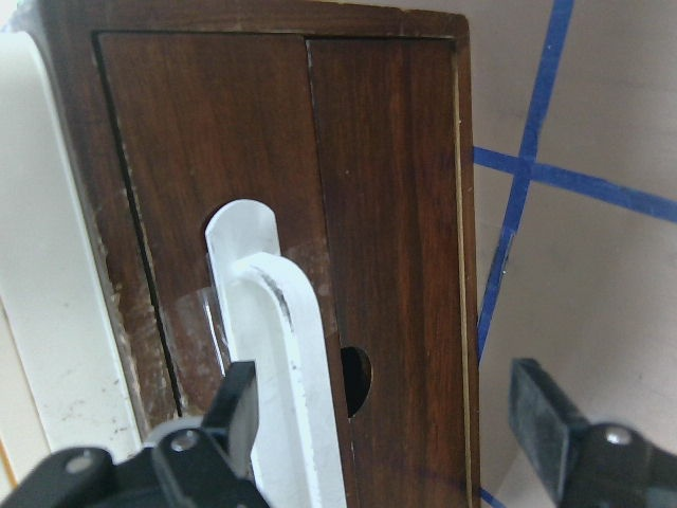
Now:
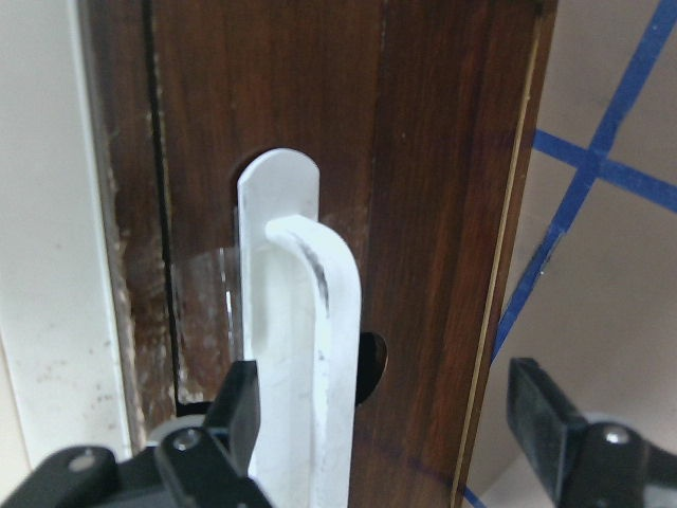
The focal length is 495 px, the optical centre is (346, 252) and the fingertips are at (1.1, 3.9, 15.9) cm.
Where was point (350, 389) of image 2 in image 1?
[326, 393]
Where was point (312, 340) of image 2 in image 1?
[285, 354]
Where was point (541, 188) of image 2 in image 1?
[486, 197]
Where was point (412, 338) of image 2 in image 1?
[392, 347]
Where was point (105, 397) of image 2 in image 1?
[120, 429]
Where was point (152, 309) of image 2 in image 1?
[149, 347]
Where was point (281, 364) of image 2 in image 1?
[270, 382]
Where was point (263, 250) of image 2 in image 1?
[236, 285]
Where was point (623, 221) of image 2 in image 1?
[560, 214]
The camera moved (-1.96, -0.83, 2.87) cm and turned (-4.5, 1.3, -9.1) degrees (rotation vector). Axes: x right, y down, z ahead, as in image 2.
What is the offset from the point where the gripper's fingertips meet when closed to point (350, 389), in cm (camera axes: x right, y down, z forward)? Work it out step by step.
Same point in image 1: (326, 393)
Lens distortion: small
Without the rotation = (326, 393) rotated by (4.5, -1.3, 9.1) degrees = (297, 346)
Disparity in x = 297 - 350 = -53 px
Pixels from centre = 297 - 346 = -49 px
Depth = (focal length * move right - pixels from centre * move ahead) / disparity = (495 * (-1.96) - (-49) * 2.87) / (-53) = (-970.2 - (-140.63)) / (-53) = -829.57 / (-53) = 15.7 cm
Right of the camera = (x - centre x) * depth / focal length = (350 - 346) * 15.7 / 495 = 0.1 cm
Down from the camera = (y - centre y) * depth / focal length = (389 - 252) * 15.7 / 495 = 4.3 cm
Offset = (right, down, depth) - fingertips = (0.1, 4.3, 15.7) - (1.1, 3.9, 15.9) = (-1.0, 0.4, -0.2) cm
Is that point where the fingertips would close? yes
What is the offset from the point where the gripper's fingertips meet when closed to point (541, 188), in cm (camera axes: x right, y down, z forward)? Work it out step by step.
Same point in image 1: (486, 197)
Lens distortion: small
Without the rotation = (486, 197) rotated by (4.5, -1.3, 9.1) degrees = (485, 180)
Disparity in x = 485 - 541 = -56 px
Pixels from centre = 485 - 346 = 139 px
Depth = (focal length * move right - pixels from centre * move ahead) / disparity = (495 * (-1.96) - 139 * 2.87) / (-56) = (-970.2 - 398.93) / (-56) = -1369.13 / (-56) = 24.4 cm
Right of the camera = (x - centre x) * depth / focal length = (541 - 346) * 24.4 / 495 = 9.6 cm
Down from the camera = (y - centre y) * depth / focal length = (188 - 252) * 24.4 / 495 = -3.2 cm
Offset = (right, down, depth) - fingertips = (9.6, -3.2, 24.4) - (1.1, 3.9, 15.9) = (8.5, -7.1, 8.5) cm
Is that point where the fingertips would close? no
